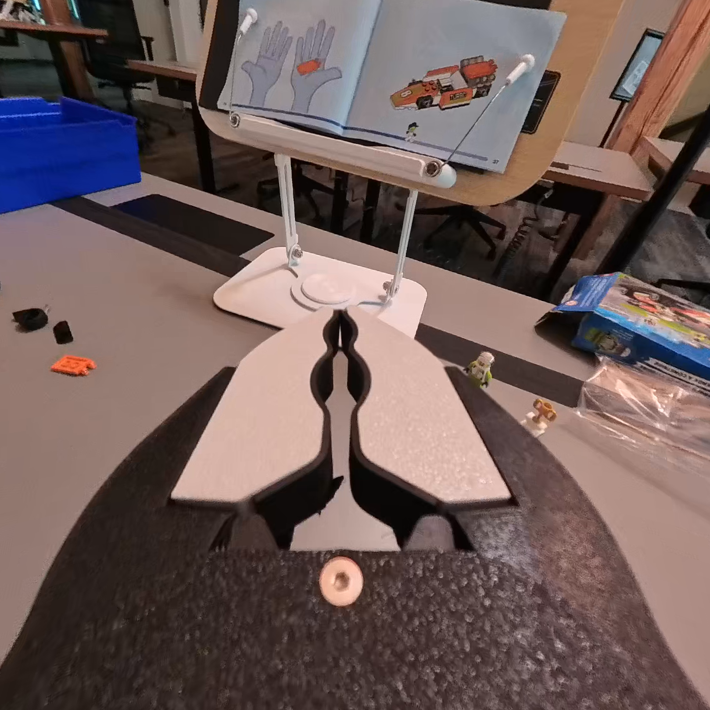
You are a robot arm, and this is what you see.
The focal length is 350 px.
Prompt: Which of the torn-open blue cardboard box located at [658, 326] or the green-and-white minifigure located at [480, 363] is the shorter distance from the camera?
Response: the green-and-white minifigure

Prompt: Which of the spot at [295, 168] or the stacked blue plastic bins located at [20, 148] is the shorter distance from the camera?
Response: the stacked blue plastic bins located at [20, 148]

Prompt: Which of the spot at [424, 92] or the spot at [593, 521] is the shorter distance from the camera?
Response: the spot at [593, 521]

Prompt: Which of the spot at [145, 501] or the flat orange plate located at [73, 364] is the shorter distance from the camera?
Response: the spot at [145, 501]

